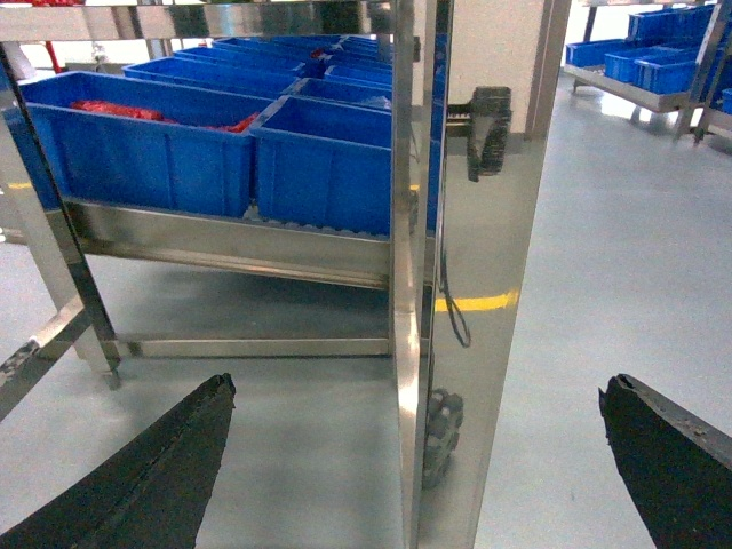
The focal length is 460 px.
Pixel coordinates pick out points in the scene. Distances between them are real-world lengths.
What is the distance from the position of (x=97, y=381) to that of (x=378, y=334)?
56.8 centimetres

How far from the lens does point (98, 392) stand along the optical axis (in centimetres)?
88.8

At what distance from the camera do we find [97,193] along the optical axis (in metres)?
0.858

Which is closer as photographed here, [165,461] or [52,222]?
[165,461]

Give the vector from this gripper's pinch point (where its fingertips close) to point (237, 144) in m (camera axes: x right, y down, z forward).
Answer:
(-0.251, -0.270, 0.699)

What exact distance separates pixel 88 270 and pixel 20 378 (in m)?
0.223

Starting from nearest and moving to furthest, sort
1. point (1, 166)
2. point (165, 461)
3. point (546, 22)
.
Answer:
1. point (165, 461)
2. point (546, 22)
3. point (1, 166)

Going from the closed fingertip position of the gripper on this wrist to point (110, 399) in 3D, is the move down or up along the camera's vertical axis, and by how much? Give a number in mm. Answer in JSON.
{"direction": "down", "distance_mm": 196}

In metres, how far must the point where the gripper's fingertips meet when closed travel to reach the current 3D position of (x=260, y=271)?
0.823

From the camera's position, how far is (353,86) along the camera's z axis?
143.0cm

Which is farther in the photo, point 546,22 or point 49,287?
point 49,287

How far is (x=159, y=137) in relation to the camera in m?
0.794

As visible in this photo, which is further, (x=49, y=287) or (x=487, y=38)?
(x=49, y=287)

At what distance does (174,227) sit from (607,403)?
2.797ft

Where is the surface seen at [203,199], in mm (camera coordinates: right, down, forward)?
(-325, -162, 863)

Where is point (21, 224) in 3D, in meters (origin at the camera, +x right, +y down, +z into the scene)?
(-0.597, -0.103, 0.769)

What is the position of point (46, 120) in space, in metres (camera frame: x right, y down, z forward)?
(-0.560, -0.281, 0.775)

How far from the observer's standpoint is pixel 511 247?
0.622 feet

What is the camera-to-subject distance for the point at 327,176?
0.847m

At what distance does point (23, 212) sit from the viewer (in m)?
0.706

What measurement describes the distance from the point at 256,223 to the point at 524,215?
0.727 metres

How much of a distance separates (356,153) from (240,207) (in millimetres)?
245

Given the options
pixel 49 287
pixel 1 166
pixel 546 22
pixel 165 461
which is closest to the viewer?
pixel 165 461

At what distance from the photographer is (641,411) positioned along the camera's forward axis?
85 mm

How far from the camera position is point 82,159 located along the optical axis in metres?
0.819

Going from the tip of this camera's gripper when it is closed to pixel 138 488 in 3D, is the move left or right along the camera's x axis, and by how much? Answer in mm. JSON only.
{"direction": "left", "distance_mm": 46}

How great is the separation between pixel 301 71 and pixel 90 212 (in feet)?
3.704
